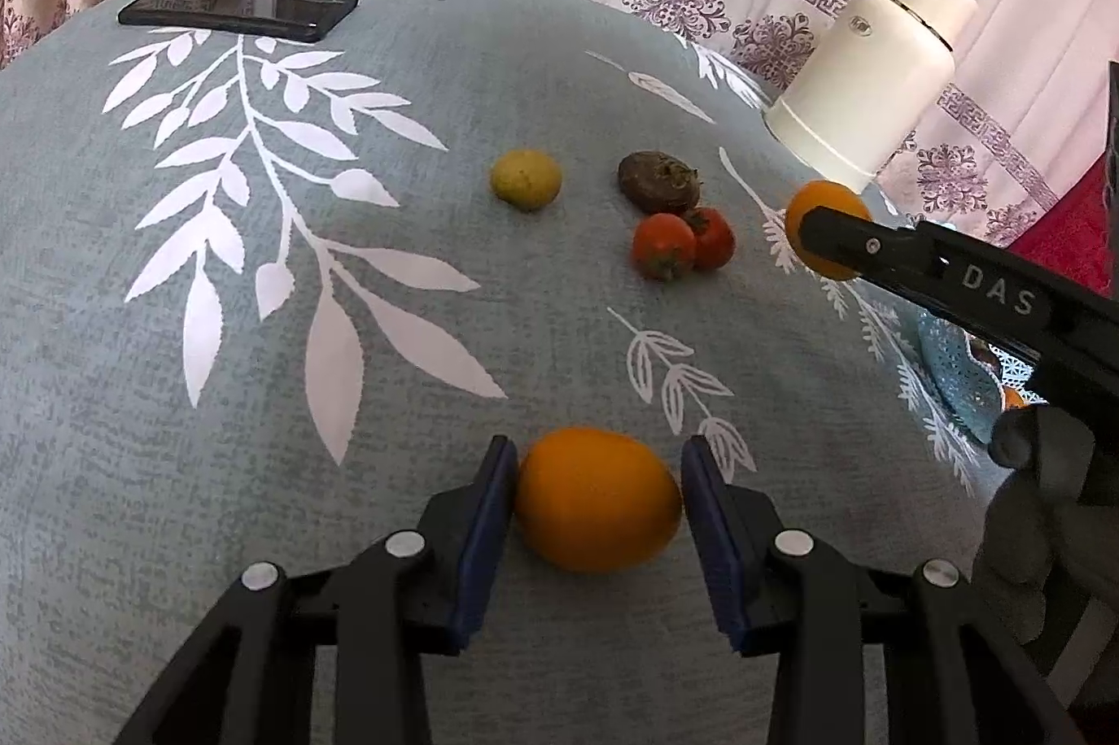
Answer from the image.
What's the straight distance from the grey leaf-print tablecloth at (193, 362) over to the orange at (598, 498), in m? Around 0.113 metres.
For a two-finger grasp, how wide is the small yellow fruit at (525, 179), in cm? Approximately 2.9 centimetres.
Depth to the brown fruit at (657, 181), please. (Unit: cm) The depth is 23.2 centimetres.
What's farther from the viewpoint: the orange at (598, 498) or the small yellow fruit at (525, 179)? The small yellow fruit lies farther out.
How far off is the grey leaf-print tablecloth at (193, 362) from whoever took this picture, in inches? About 4.1 inches.
